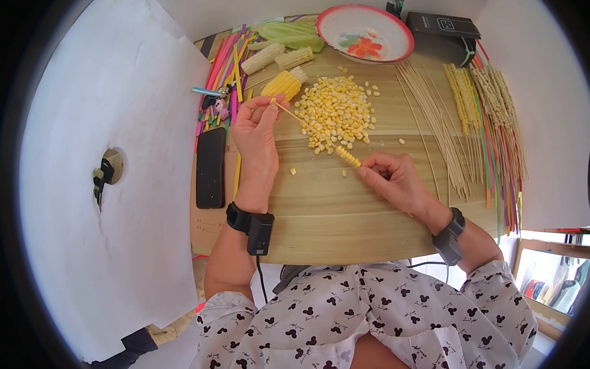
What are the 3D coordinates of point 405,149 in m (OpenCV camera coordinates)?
(0.201, -0.065, 0.304)

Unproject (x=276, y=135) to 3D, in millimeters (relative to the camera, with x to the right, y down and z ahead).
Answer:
(-37, -93, 353)

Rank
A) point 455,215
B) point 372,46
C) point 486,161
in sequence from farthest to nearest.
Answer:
point 372,46 → point 486,161 → point 455,215

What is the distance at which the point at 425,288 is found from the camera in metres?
0.21

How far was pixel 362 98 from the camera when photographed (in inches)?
12.30

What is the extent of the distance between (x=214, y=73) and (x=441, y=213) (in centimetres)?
55.0

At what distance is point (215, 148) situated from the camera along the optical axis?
358 millimetres

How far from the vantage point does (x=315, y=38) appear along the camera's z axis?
13.50 inches

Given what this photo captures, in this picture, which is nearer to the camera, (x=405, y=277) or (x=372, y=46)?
(x=405, y=277)

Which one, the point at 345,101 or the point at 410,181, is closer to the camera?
the point at 410,181

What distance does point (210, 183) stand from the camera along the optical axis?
35.4 cm

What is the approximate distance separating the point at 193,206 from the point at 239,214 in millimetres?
163

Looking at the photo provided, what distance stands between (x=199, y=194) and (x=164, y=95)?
0.21 metres

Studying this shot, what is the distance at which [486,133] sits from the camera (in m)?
0.26

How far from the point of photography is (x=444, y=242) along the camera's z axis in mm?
204

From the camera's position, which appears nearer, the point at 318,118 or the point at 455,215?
the point at 455,215

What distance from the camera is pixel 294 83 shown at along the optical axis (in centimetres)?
31.3

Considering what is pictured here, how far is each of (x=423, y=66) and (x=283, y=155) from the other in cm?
38.3

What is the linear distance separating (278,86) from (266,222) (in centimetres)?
23.1

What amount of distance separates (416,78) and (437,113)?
9.1 centimetres

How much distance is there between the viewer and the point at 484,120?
25.6 centimetres

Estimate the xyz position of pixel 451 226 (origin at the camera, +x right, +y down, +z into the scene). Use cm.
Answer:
(24.5, 7.0, 22.4)

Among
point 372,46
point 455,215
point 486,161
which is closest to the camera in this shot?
point 455,215
